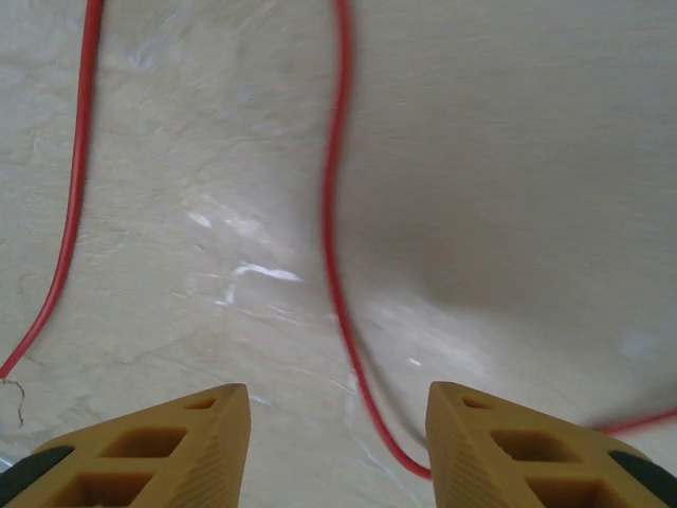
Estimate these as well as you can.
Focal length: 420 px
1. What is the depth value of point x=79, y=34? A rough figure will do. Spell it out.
one hundred eleven millimetres
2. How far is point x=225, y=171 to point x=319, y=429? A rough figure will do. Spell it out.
eighty-eight millimetres
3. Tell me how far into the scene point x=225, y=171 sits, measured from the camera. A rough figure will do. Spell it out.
one hundred sixteen millimetres
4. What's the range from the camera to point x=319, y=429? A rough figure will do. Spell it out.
one hundred thirty-nine millimetres
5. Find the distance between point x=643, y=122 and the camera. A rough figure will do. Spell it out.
ninety-two millimetres
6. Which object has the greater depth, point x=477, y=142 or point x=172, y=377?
point x=172, y=377
